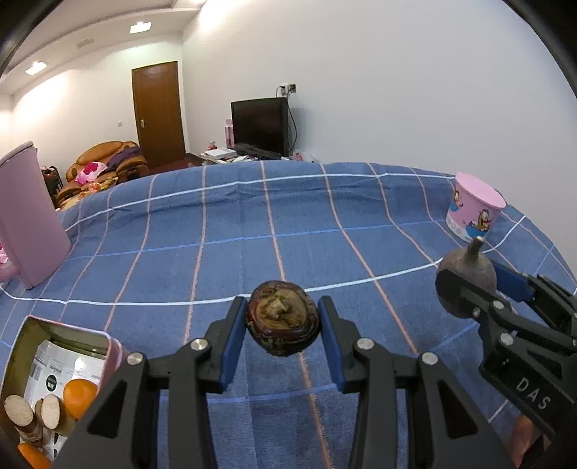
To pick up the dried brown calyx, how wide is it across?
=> 0.035 m.
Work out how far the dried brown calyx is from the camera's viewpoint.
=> 0.101 m.
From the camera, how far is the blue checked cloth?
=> 0.276 m.
